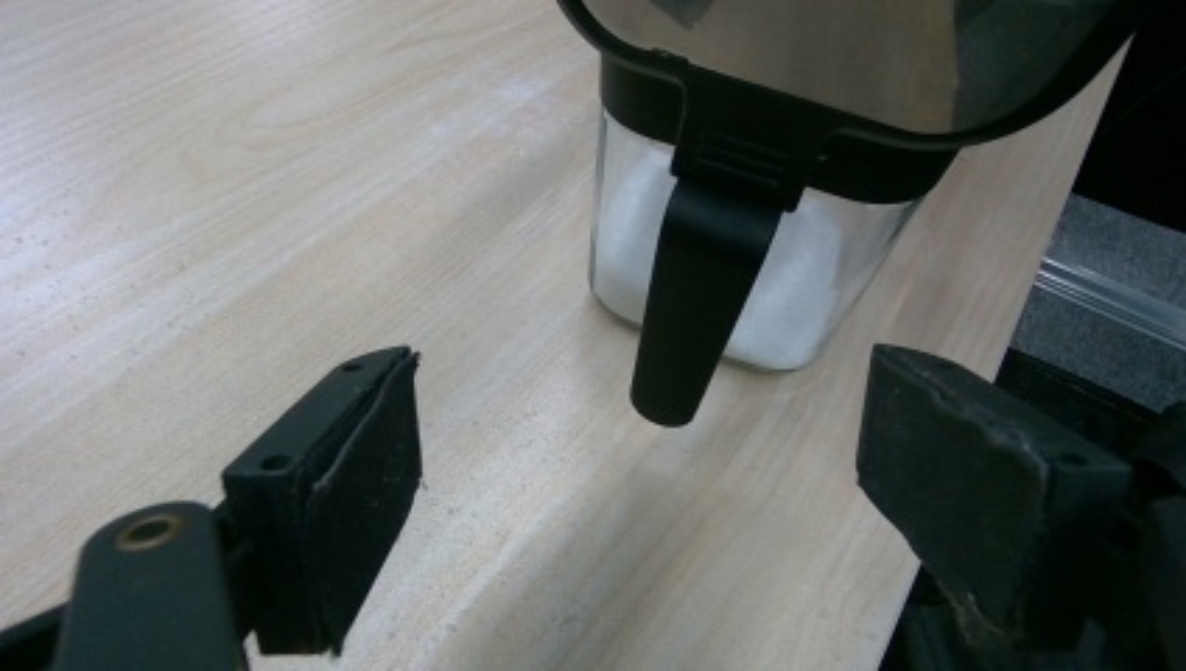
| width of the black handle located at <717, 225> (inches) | 0.7 |
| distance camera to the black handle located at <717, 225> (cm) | 10.0 |
